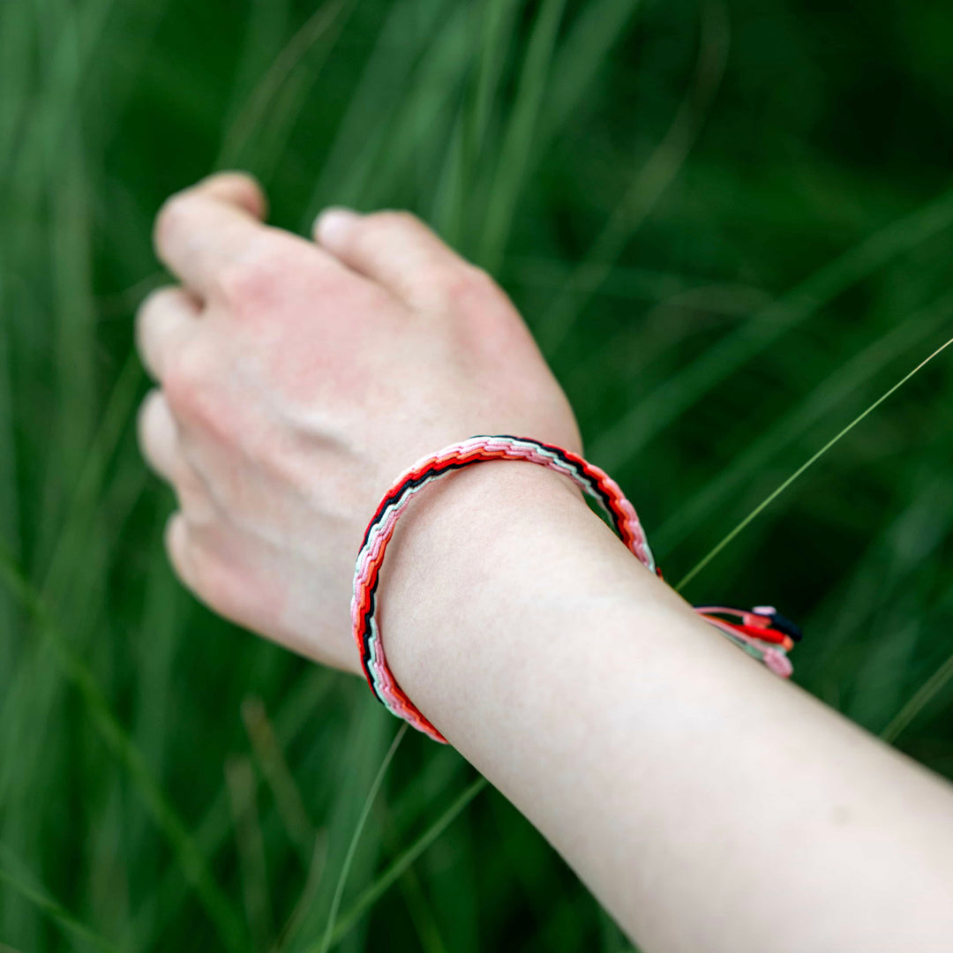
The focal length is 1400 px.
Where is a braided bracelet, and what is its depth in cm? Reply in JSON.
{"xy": [587, 477], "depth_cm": 32.1}
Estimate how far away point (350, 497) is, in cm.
35.9
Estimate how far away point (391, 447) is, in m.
0.351
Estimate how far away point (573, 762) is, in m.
0.263
